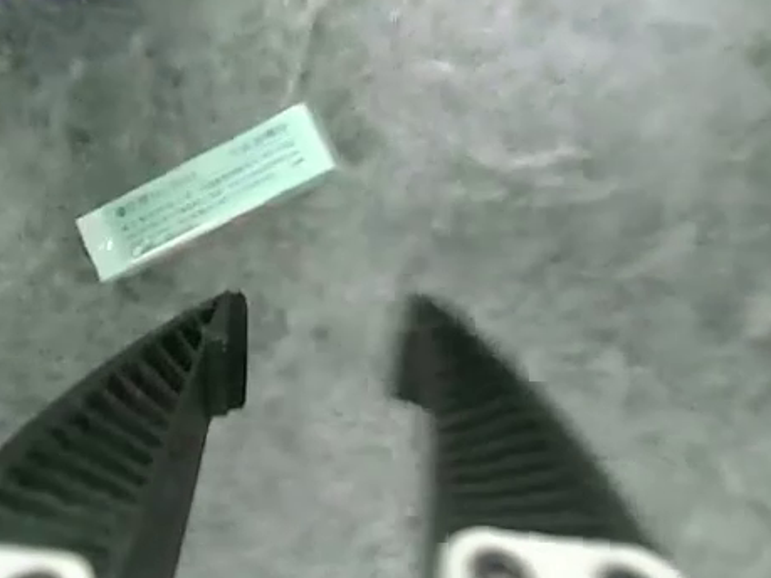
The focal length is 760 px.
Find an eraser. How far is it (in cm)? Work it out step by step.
Pixel: (202, 210)
Edge pixels: (188, 159), (221, 226)
Apparent size = √((221 - 188)² + (226 - 159)²) = 75 px
True size ≈ 1.8 cm
Depth = focal length × true size / apparent size = 760 × 1.8 / 75 = 18.2 cm
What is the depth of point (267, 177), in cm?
17.1
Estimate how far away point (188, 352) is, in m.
0.11
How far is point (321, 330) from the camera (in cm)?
17.6
